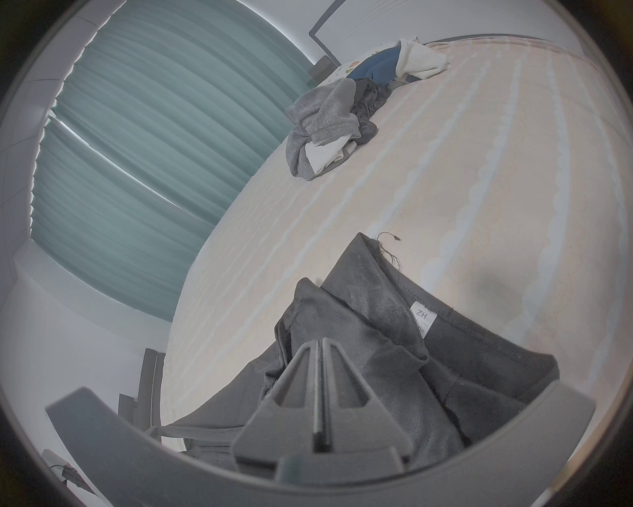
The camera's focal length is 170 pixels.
Query: Estimate the distance between the camera and the spot at (272, 111). [cm]
Result: around 113.0 centimetres
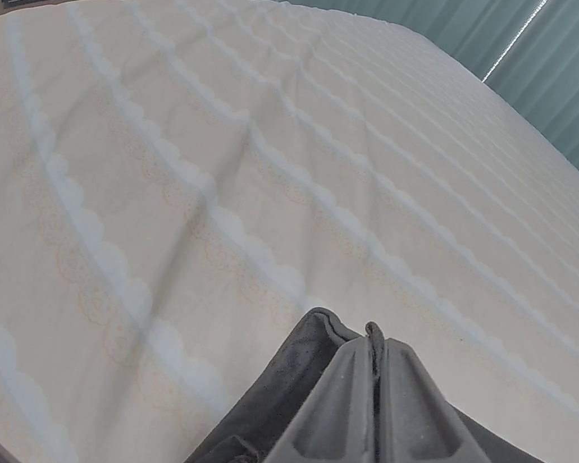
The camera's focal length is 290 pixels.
Query: Estimate the distance between the camera and the spot at (529, 210). [cm]
Result: around 36.0 centimetres
